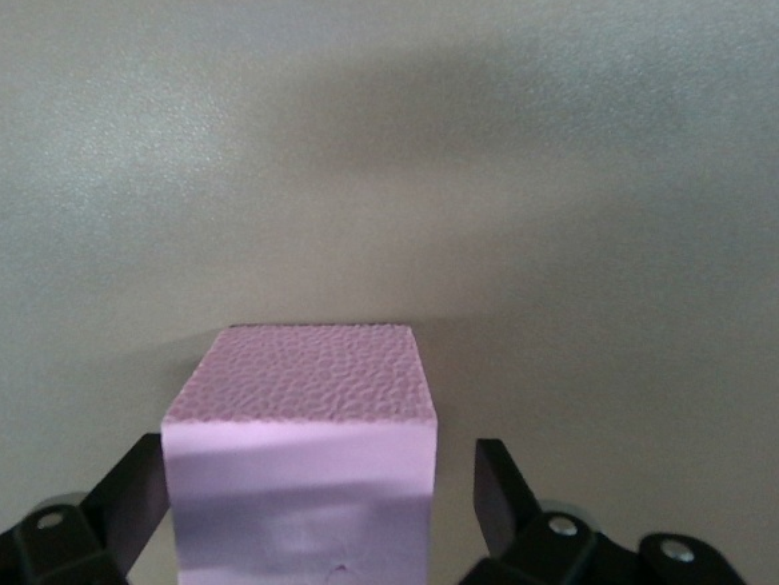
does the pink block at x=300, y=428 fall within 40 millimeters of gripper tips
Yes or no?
no
